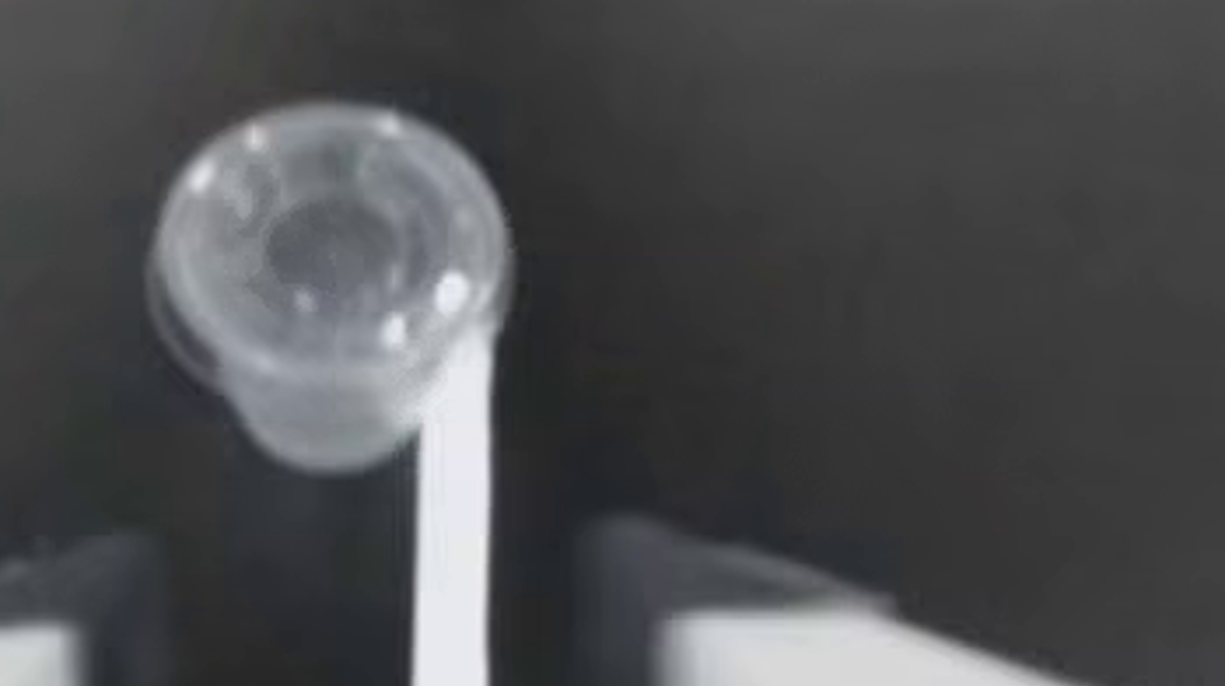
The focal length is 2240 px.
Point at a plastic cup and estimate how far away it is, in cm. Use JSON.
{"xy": [330, 243], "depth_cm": 27.8}
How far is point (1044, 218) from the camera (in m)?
0.321
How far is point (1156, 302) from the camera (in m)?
0.314
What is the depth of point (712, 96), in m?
0.333
